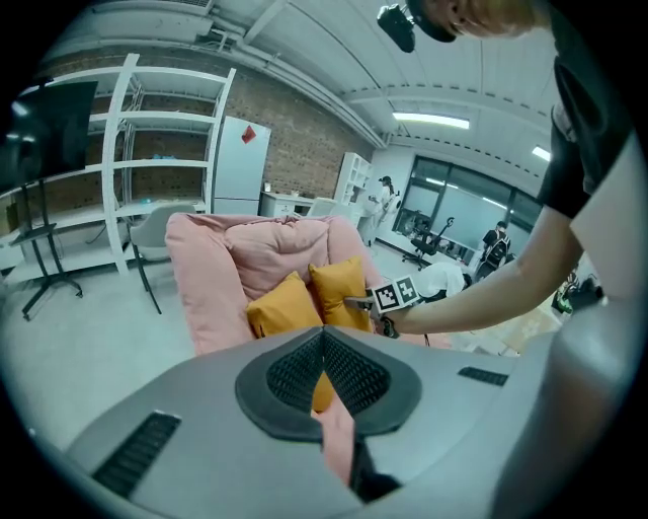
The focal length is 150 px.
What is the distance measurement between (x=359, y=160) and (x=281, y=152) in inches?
70.54

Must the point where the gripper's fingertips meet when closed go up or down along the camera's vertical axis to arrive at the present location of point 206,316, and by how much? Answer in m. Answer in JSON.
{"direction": "down", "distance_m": 0.043}

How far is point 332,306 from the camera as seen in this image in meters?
0.440

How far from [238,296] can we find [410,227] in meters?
4.187

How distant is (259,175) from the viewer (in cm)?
156.2

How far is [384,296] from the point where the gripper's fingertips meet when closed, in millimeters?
267

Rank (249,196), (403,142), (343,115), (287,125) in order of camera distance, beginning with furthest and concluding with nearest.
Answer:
(403,142) > (343,115) > (287,125) > (249,196)

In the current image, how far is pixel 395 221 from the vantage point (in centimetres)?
377.4

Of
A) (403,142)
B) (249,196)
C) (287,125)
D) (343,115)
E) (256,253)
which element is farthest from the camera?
(403,142)

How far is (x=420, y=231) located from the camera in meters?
3.246

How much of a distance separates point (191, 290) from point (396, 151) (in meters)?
4.589

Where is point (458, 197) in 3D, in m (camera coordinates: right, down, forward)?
(3.195, -1.297, 2.721)

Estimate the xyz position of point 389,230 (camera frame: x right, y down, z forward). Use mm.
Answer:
(1801, -586, 3790)

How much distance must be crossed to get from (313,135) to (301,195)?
111.5 cm

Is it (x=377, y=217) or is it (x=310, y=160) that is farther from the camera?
(x=377, y=217)

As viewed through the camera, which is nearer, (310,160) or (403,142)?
(310,160)

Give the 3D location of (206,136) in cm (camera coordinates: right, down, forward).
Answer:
(-139.3, -141.8, 131.5)

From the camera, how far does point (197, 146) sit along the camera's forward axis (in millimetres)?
1310

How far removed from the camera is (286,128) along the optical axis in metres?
1.954

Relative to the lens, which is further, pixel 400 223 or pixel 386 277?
pixel 400 223

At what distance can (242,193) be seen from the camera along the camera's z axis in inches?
59.82

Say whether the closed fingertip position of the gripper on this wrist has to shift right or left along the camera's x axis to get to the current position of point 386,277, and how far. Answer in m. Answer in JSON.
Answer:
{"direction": "right", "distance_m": 0.952}

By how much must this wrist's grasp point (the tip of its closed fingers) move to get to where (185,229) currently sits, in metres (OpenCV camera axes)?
(-0.237, -0.093, 0.098)

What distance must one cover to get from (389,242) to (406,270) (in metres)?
1.406

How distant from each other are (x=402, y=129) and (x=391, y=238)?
2686mm

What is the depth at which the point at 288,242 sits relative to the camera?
1.317 ft

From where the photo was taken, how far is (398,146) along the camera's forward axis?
10.465 ft
